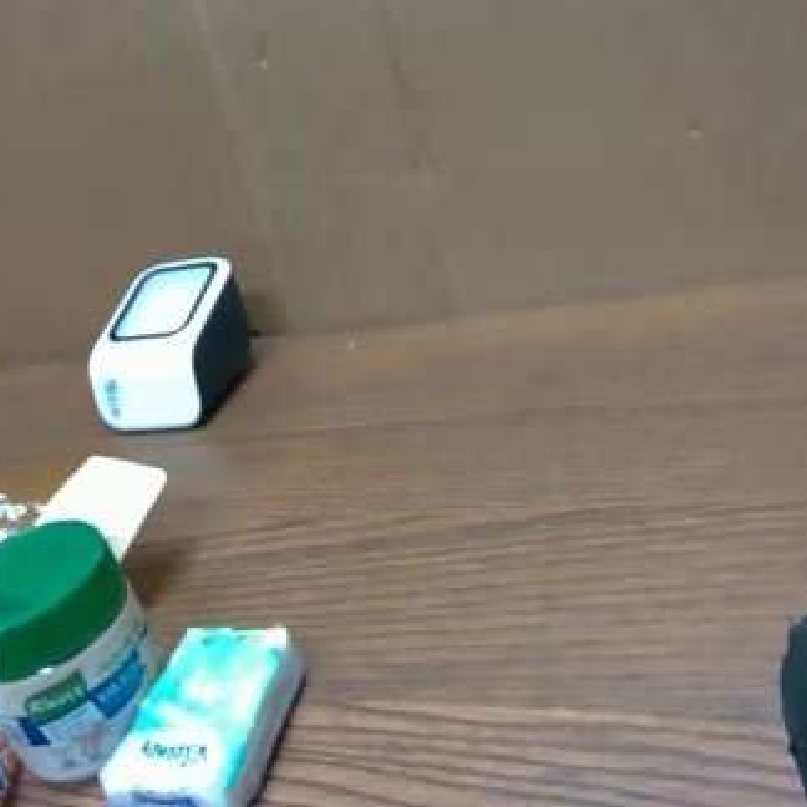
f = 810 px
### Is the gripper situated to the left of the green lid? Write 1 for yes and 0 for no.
0

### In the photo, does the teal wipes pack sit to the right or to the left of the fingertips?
left

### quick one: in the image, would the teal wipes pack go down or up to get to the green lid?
up

